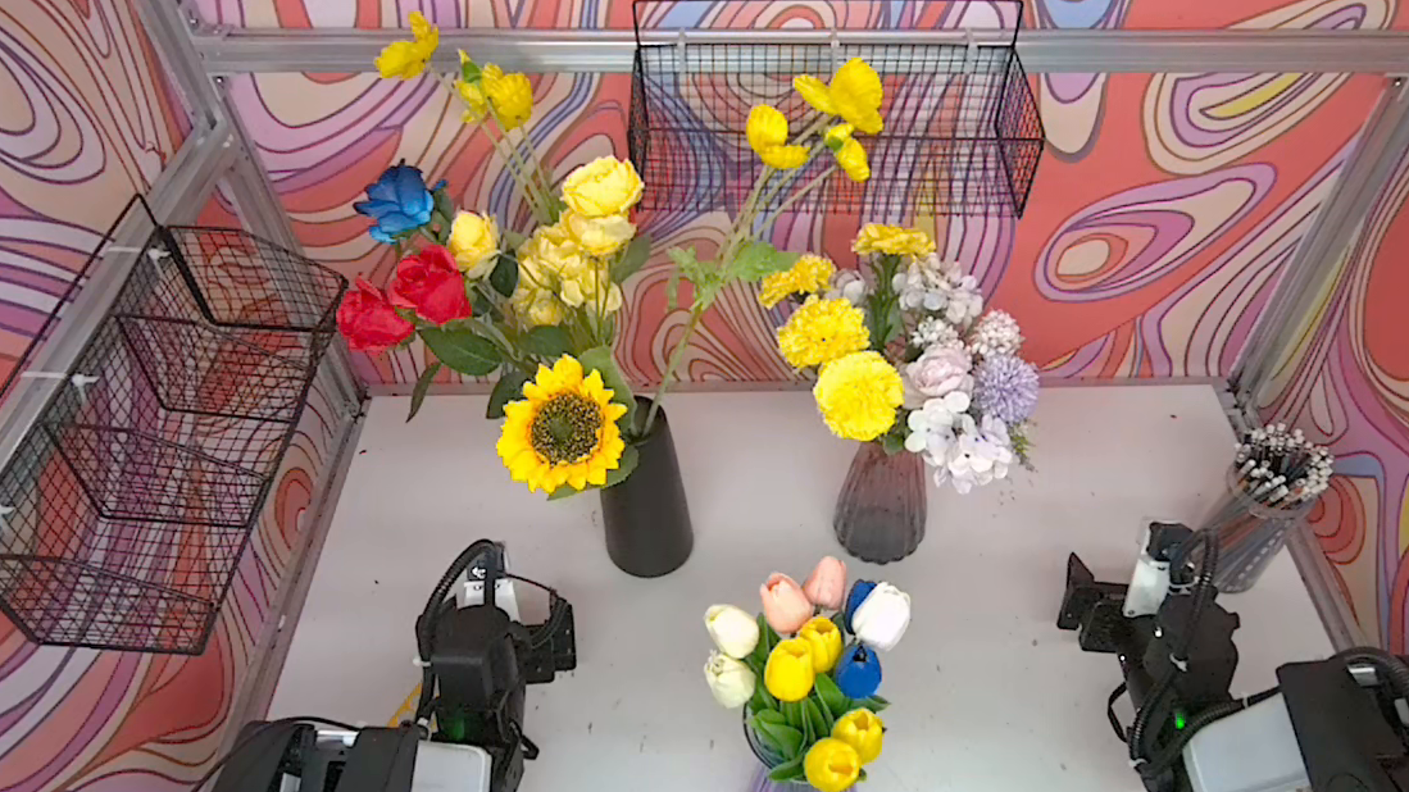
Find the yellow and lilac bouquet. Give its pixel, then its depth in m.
(895, 337), 0.919 m
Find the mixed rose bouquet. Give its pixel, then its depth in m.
(540, 264), 0.764 m
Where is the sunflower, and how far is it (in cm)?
(564, 429), 66.9 cm
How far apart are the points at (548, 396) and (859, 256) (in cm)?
37.1
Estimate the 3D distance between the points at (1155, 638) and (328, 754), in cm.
60.9
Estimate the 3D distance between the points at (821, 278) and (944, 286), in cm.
11.6
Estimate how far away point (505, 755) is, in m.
0.727
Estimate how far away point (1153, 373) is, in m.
1.265
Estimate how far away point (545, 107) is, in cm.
97.9
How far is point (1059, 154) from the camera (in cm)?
102.8
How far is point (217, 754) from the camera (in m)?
0.964
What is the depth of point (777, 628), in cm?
67.6
